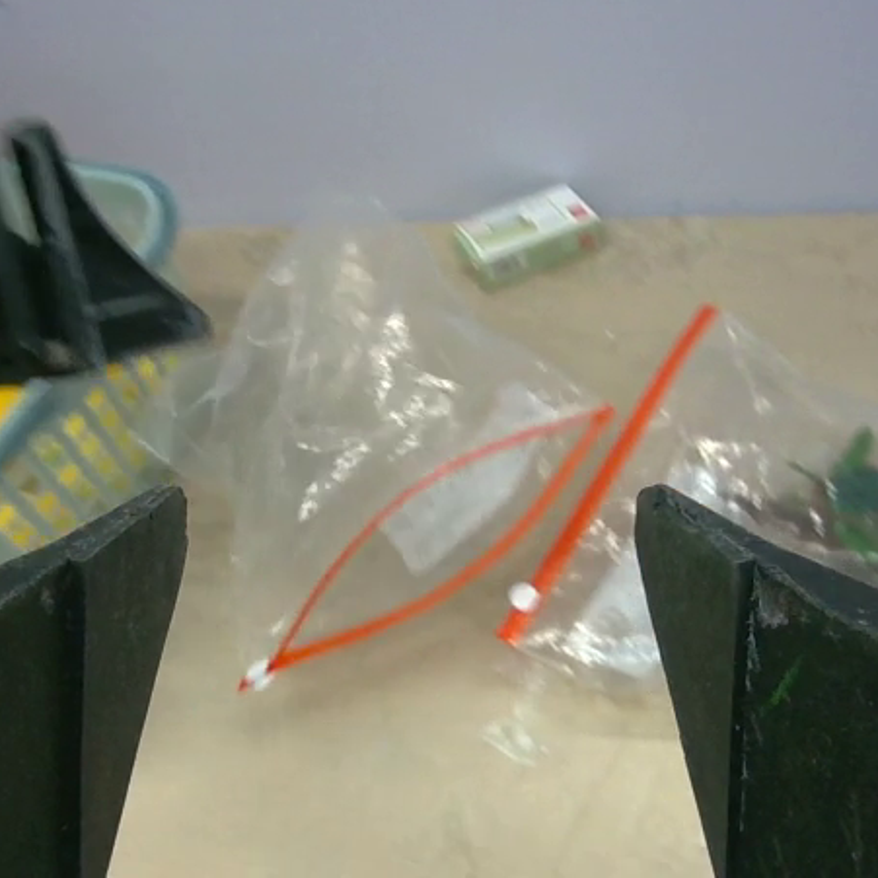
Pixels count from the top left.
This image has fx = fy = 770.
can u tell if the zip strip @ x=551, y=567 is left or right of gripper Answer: Right, judging by the image.
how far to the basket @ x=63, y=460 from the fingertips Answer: Close to 370 millimeters.
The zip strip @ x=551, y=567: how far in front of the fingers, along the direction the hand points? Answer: Approximately 132 millimeters.
